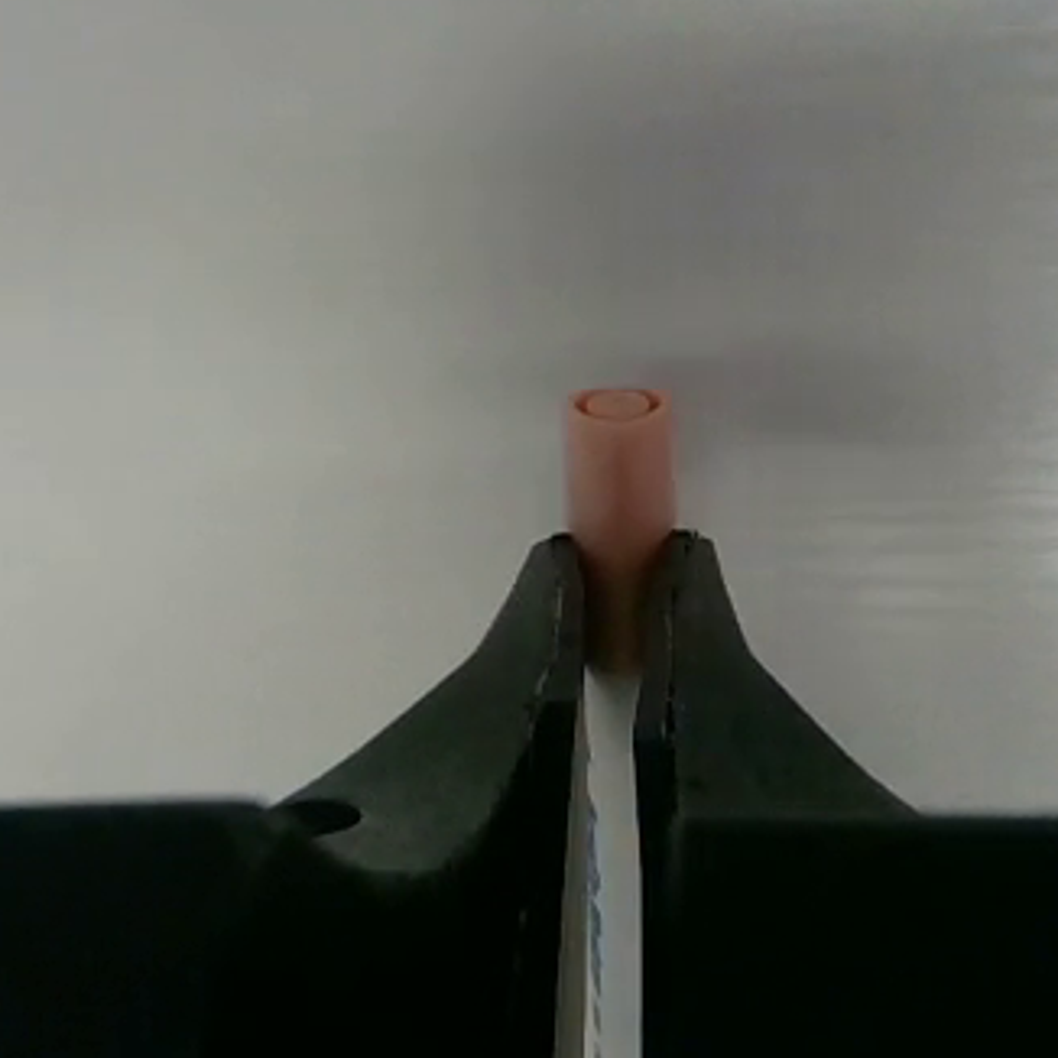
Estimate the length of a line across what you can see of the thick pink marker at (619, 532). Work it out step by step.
Real size: about 1.0 cm
Edge pixels: (572, 532), (670, 532)
Size in the image = 670 - 572 = 98 px
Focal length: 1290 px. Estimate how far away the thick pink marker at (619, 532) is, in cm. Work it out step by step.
Depth = focal length * real size / size in the image = 1290 * 1.0 / 98 = 13.2 cm
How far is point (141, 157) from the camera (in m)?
0.17
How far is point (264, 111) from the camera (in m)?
0.17
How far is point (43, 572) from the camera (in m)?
0.20
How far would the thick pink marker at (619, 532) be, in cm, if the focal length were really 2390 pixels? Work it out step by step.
Depth = focal length * real size / size in the image = 2390 * 1.0 / 98 = 24.4 cm
